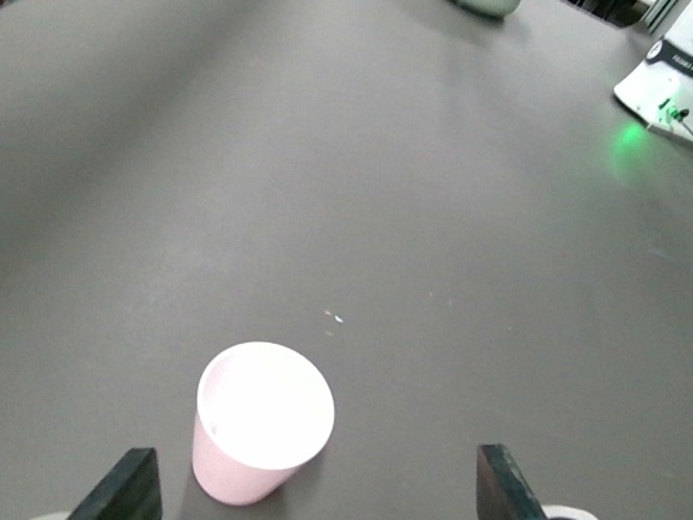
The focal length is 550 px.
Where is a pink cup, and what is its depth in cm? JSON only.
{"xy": [262, 420], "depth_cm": 34.3}
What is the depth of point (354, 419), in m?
0.407
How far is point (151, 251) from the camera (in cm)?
44.0
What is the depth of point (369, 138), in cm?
68.7
